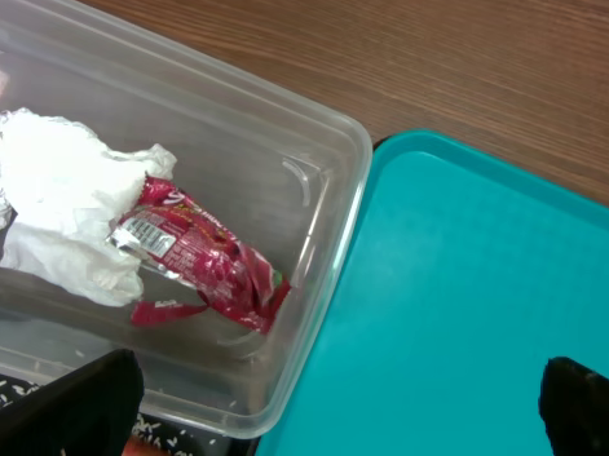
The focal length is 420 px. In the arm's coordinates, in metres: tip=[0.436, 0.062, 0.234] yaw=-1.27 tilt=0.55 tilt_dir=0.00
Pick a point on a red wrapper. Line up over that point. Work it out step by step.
Red wrapper: pixel (170, 231)
Spot straight below the gripper: (287, 288)
Offset right in the image ≈ -0.074 m
Offset up in the image ≈ 0.040 m
Image right, in the arm's axes = (cos(yaw), sin(yaw)) = (cos(-1.27), sin(-1.27)) = (0.296, -0.955)
Image up, in the arm's axes = (-sin(yaw), cos(yaw)) = (0.955, 0.296)
Move = offset right × image right + offset up × image up = -0.074 × (0.296, -0.955) + 0.040 × (0.955, 0.296) = (0.016, 0.083) m
Goal = tip + move = (0.436, 0.062) + (0.016, 0.083) = (0.452, 0.145) m
Distance to move = √(0.016² + 0.083²) = 0.085 m
Lined up before moving (within 0.02 m)? 0.085 ≥ 0.02, so no
